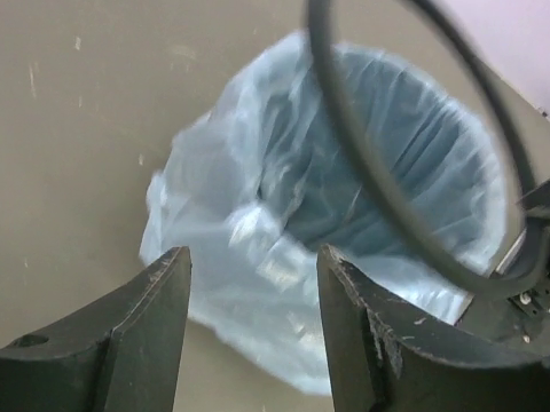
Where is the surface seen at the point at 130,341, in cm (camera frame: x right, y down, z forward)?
(-2.6, 2.5, 8.0)

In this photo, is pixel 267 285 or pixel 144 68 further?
pixel 144 68

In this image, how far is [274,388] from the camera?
1.548 ft

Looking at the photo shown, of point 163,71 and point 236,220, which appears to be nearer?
point 236,220

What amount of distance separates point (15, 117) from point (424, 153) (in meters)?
0.447

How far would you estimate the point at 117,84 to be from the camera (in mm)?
557

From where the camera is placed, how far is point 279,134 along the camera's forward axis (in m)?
0.410

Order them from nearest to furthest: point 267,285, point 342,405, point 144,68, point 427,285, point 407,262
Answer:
point 342,405 → point 267,285 → point 427,285 → point 407,262 → point 144,68

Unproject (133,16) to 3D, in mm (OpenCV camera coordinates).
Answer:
(-197, -264, 605)

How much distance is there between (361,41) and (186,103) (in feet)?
1.041

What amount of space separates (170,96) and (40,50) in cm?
17.1

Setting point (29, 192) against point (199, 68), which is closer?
point (29, 192)

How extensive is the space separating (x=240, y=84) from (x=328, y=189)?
195 millimetres

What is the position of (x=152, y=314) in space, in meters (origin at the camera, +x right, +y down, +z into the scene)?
(-0.027, 0.024, 0.097)

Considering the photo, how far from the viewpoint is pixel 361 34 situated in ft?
2.372

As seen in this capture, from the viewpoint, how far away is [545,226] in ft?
0.875

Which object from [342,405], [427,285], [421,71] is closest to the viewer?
[342,405]

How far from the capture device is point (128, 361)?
0.261ft

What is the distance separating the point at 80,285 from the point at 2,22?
1.180 ft

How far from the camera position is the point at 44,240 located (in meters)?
0.459

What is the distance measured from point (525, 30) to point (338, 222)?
0.570 metres

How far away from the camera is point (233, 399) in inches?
17.91

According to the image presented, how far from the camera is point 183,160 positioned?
1.071 feet
